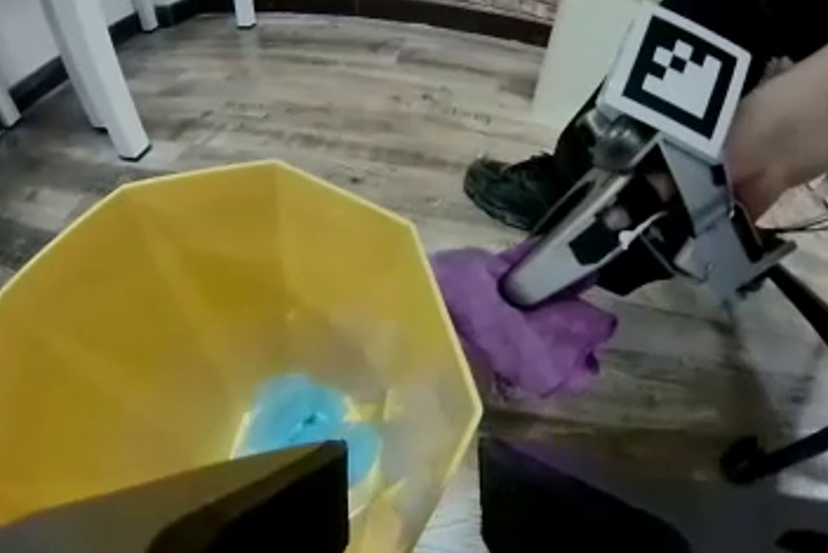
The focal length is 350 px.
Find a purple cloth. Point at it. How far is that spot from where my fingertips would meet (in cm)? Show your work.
Where the fingertips would meet: at (439, 436), depth ≈ 11.0 cm
Purple cloth: at (539, 351), depth ≈ 20.8 cm
Forward = object depth − fingertip depth = 20.8 − 11.0 = 9.8 cm
Right of the fingertips ≈ 6.8 cm
Down from the fingertips ≈ -0.5 cm
Total distance = √(forward² + right² + down²) = √(9.8² + 6.8² + (-0.5)²) = 11.9 cm
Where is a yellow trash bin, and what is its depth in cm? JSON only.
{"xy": [125, 356], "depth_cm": 14.7}
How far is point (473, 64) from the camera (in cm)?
102.3
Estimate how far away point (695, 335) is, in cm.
49.0
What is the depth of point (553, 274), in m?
0.198
